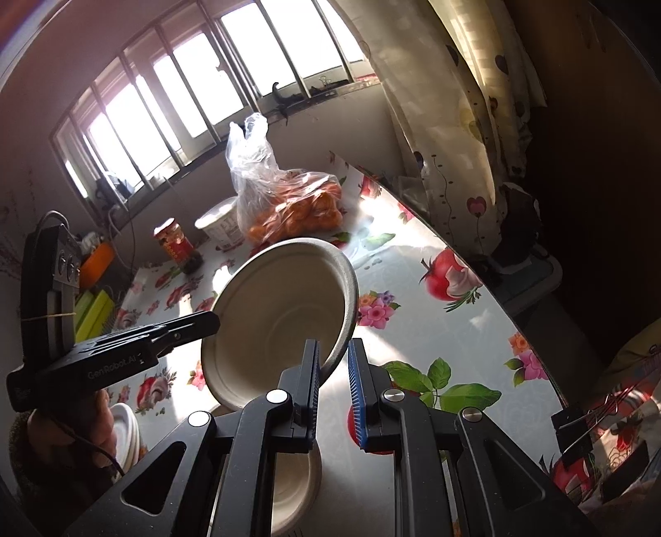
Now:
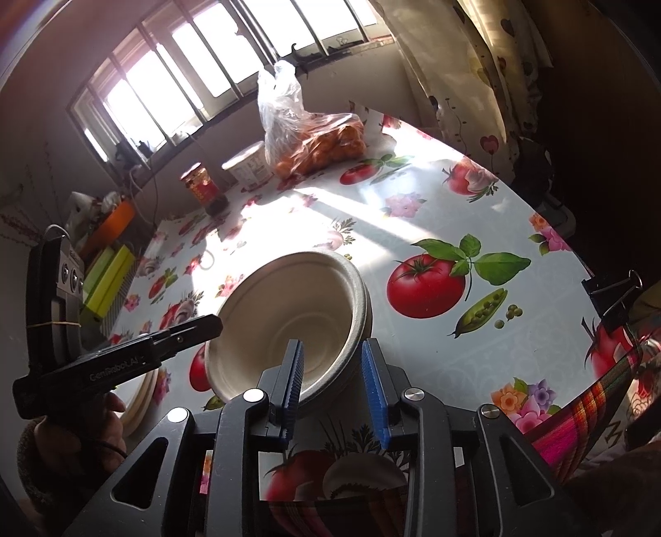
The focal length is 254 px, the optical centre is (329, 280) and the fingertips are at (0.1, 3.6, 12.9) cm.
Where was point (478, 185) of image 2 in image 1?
[458, 288]
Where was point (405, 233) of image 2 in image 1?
[373, 350]
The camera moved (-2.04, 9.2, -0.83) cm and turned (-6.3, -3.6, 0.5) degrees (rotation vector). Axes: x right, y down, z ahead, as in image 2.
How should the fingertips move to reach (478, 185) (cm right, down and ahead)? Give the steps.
Match in image 1: (458, 288)
Lens distortion: too large to triangulate
Depth by eye ~ 24.5 cm
Right of the camera ~ 17.3 cm
Down from the camera ~ -11.1 cm
From the fingertips = (right, down, depth) - fingertips = (17.3, -11.1, 24.5) - (0.1, 3.6, 12.9) = (17.2, -14.7, 11.6) cm
If I closed now, would that point be between the fingertips? no
